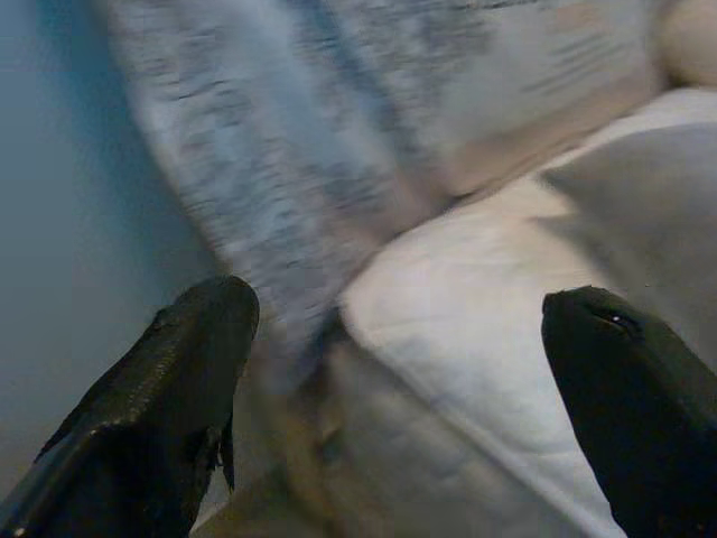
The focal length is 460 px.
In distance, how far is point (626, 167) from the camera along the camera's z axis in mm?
473

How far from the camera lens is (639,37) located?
1014 millimetres

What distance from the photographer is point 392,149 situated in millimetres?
609

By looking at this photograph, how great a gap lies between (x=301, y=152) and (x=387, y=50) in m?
0.181

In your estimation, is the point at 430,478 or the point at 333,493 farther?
the point at 333,493

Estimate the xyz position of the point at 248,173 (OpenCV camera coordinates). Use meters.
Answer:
(-0.116, -0.103, 0.477)

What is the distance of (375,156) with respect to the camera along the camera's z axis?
23.35 inches

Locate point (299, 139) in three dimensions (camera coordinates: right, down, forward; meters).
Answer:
(-0.068, -0.149, 0.514)

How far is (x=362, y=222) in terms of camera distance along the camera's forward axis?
60.4 centimetres

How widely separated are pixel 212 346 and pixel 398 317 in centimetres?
44.9

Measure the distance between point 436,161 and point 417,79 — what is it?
4.61 inches

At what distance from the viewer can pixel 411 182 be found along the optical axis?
64.8 cm

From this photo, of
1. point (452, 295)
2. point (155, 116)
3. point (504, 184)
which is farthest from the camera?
point (504, 184)

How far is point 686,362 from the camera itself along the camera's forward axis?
69 mm

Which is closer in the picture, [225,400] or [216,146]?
[225,400]

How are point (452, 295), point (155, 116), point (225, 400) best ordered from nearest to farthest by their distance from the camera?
point (225, 400) → point (155, 116) → point (452, 295)

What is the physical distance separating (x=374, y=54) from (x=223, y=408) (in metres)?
0.557

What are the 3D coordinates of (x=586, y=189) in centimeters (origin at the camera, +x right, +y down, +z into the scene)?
(25.5, -9.4, 51.9)

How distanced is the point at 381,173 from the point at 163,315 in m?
0.547

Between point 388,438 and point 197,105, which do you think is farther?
point 388,438

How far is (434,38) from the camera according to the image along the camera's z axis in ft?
2.036

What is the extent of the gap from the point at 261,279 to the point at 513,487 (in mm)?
325

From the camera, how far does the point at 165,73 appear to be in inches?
17.23
